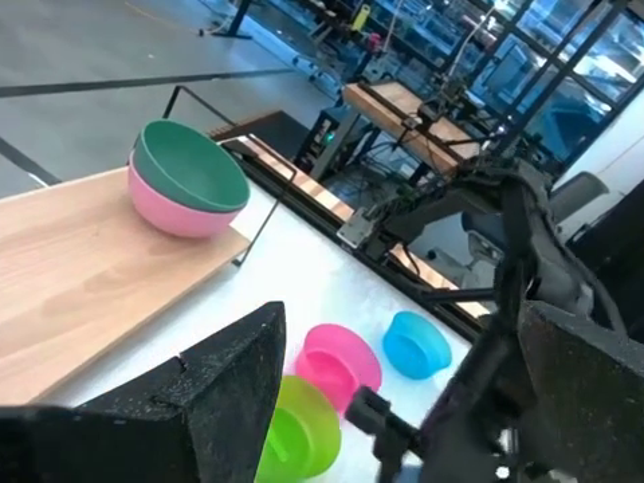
Which is more close to camera, the spot at pixel (374, 51) or the pink bowl at pixel (173, 213)? Answer in a sentence. The pink bowl at pixel (173, 213) is nearer.
I want to know how far the spot at pixel (30, 269) is from the camera. Give it in m. Round it. Answer in a sentence. I'd say 0.4 meters.
I'd like the distance from the camera to the spot at pixel (338, 36). Give it in m. Round it. Tell me briefly. About 4.3 meters.
What is the depth value of the spot at pixel (629, 77) in m? Round it. Tell me briefly. Roughly 3.8 meters.
I need to know: is the spot at pixel (490, 43) over 2 meters from the camera? Reply YES or NO. YES.
From this vantage point, how far off is the spot at pixel (236, 295) in m? Round it. Tell me briefly. Looks like 0.6 meters.
